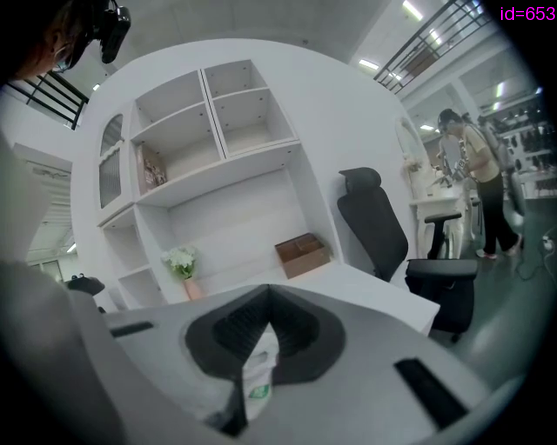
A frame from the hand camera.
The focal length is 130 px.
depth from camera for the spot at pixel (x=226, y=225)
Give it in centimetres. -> 64.5
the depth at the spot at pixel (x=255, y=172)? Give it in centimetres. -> 60.5
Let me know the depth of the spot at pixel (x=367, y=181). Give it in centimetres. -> 64.0
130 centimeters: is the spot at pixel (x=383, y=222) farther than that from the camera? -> Nope
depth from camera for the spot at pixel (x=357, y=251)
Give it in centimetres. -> 74.1
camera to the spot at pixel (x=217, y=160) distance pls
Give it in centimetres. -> 63.4
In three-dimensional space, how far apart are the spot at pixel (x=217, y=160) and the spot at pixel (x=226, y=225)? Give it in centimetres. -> 35.1
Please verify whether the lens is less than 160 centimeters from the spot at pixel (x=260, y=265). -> Yep
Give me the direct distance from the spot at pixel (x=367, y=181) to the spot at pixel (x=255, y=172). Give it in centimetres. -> 62.6
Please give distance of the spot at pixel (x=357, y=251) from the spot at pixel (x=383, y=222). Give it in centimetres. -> 23.9
